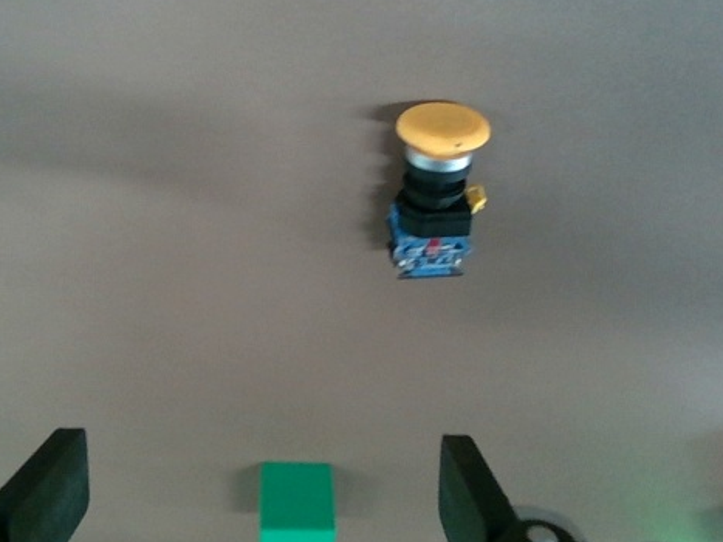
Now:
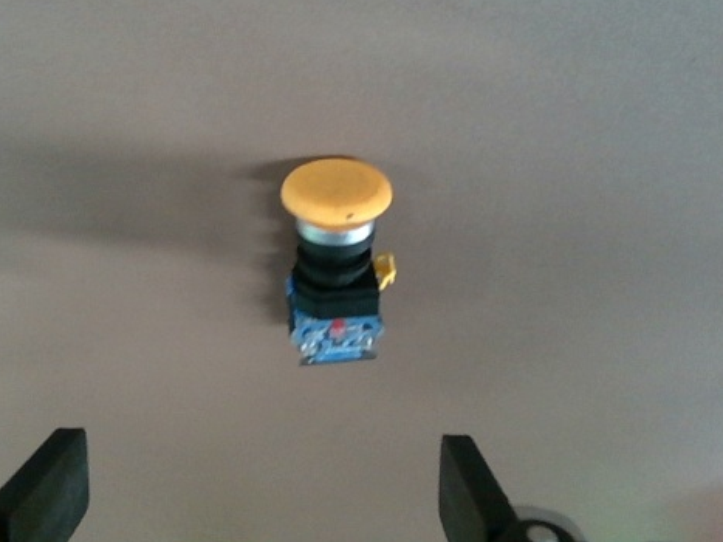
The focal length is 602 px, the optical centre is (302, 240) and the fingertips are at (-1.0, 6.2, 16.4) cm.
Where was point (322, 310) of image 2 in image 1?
[422, 229]
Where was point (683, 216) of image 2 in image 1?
out of view
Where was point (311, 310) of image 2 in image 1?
[413, 229]
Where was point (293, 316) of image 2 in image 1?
[395, 237]
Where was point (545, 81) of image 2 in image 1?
[622, 38]
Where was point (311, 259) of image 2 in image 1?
[418, 184]
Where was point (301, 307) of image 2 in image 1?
[403, 227]
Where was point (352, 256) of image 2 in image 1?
[452, 182]
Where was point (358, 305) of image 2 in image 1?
[453, 226]
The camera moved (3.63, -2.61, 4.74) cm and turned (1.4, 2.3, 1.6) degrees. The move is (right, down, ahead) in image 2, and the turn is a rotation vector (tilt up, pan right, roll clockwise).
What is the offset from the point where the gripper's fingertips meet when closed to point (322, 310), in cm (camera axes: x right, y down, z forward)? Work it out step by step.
Match in image 1: (422, 229)
Lens distortion: small
With the camera's turn undone = (422, 229) rotated by (-1.4, -2.3, -1.6) degrees = (397, 241)
Parallax in x = 397 - 322 = 75 px
Pixels from centre = 397 - 302 = 95 px
Depth = (focal length * move right - pixels from centre * move ahead) / parallax = (602 * 3.63 - 95 * 4.74) / 75 = (2185.26 - 450.3) / 75 = 1734.96 / 75 = 23.1 cm
Right of the camera = (x - centre x) * depth / focal length = (322 - 302) * 23.1 / 602 = 0.8 cm
Down from the camera = (y - centre y) * depth / focal length = (310 - 240) * 23.1 / 602 = 2.7 cm
Offset = (right, down, depth) - fingertips = (0.8, 2.7, 23.1) - (-1.0, 6.2, 16.4) = (1.8, -3.5, 6.7) cm
Between the fingers? no
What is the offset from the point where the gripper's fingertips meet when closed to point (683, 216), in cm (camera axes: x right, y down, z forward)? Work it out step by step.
Match in image 1: out of view, so can't triangulate
Depth ≈ 25.4 cm
Right of the camera ≈ 16.3 cm
Down from the camera ≈ -1.0 cm
Offset = (right, down, depth) - fingertips = (16.3, -1.0, 25.4) - (-1.0, 6.2, 16.4) = (17.3, -7.2, 9.0) cm
Between the fingers? no
